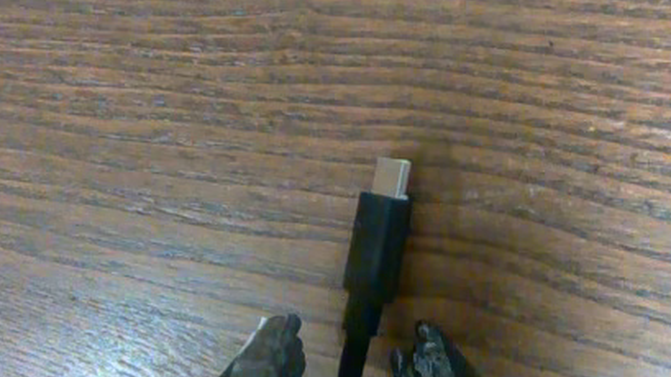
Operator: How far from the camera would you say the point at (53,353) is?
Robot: approximately 5.3 in
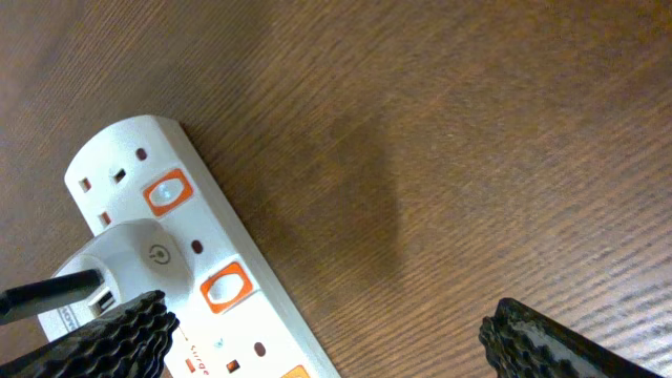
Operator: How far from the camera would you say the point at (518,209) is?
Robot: approximately 5.6 in
